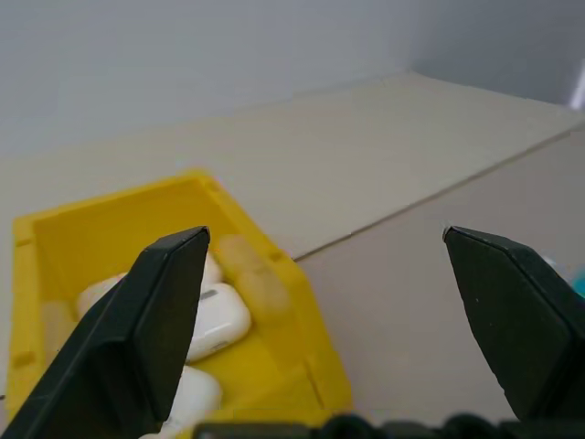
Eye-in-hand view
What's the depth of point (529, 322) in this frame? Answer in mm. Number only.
68
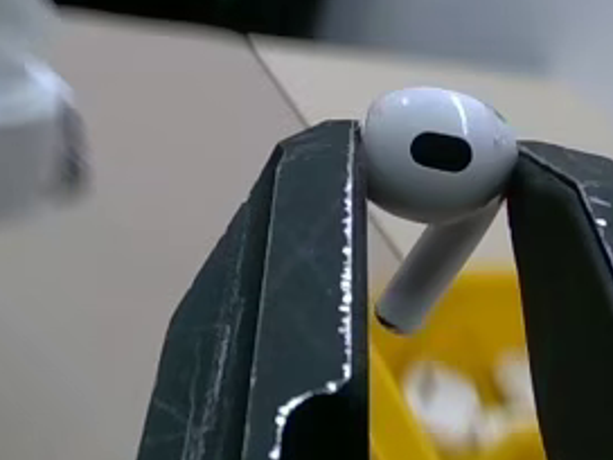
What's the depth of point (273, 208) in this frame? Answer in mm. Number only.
75
